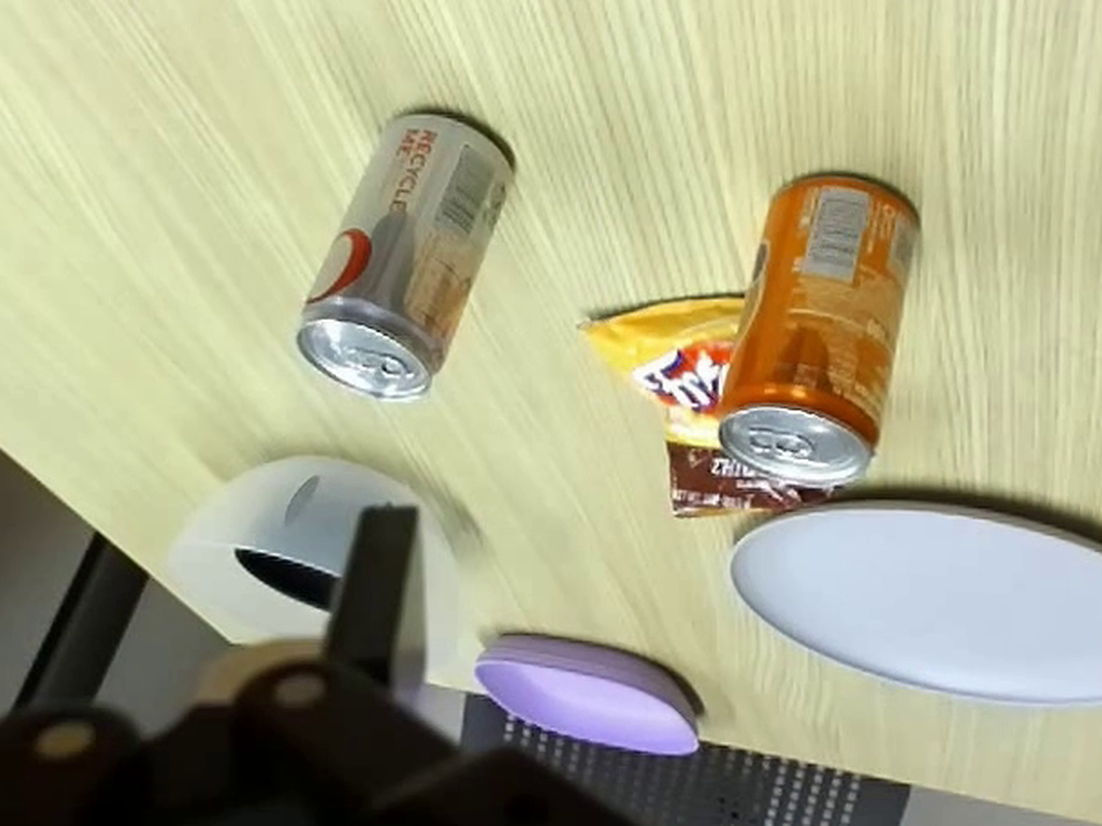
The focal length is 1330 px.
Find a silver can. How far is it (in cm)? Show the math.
Pixel: (423, 211)
Opposite edges: (353, 389), (454, 119)
Size in pixels = √((454 − 353)² + (389 − 119)²) = 288 px
Real size ≈ 10.7 cm
Distance from the camera = focal length × real size ÷ size in pixels = 1330 × 10.7 ÷ 288 = 49.4 cm
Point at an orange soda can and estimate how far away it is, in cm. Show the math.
Pixel: (803, 396)
Opposite edges: (784, 479), (859, 178)
Size in pixels = √((859 − 784)² + (479 − 178)²) = 310 px
Real size ≈ 10.8 cm
Distance from the camera = focal length × real size ÷ size in pixels = 1330 × 10.8 ÷ 310 = 46.3 cm
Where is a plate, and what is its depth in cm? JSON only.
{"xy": [964, 601], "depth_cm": 73.8}
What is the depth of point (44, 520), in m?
2.077
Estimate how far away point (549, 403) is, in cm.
68.0
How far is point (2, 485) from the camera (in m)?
2.135
